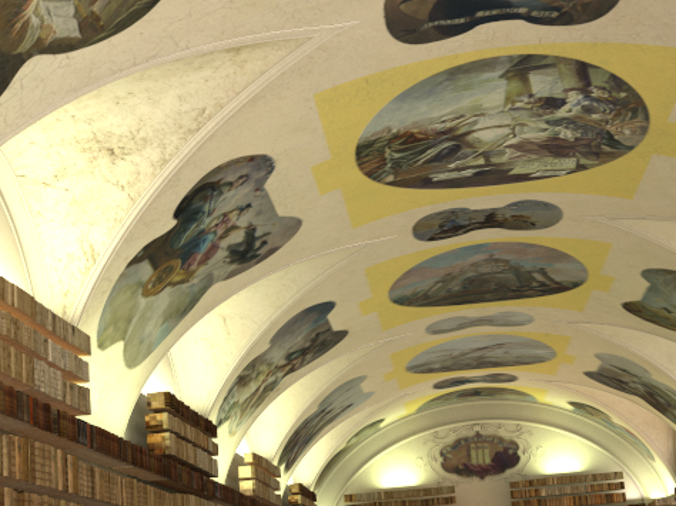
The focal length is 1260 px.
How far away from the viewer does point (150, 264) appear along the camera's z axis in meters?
15.7

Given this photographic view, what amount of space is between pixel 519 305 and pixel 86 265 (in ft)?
45.8

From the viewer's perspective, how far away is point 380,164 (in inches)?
675

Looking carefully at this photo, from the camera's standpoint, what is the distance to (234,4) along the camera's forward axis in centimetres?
1176

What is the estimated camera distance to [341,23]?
42.4ft

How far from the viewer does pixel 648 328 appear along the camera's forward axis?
26211mm

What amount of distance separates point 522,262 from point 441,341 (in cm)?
674

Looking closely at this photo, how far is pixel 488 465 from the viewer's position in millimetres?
38890

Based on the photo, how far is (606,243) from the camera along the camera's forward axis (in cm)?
2154

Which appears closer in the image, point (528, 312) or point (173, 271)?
point (173, 271)

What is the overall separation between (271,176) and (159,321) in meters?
2.82

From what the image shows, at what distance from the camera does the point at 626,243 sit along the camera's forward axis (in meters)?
21.3

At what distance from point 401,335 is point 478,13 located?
1522 centimetres

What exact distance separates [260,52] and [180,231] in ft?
11.1

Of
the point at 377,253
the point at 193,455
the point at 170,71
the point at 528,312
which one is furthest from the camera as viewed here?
the point at 528,312

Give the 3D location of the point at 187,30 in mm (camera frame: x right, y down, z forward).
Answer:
(-1381, -2031, 11754)

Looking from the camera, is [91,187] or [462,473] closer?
[91,187]

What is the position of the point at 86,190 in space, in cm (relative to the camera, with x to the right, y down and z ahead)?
(-280, -69, 1413)

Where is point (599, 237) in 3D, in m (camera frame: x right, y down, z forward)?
(4.38, -0.25, 21.29)

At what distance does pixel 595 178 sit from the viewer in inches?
729

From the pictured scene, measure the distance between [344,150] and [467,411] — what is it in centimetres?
2432

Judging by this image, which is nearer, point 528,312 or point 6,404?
point 6,404

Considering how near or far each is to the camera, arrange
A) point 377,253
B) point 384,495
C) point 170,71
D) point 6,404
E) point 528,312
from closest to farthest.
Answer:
point 6,404
point 170,71
point 377,253
point 528,312
point 384,495
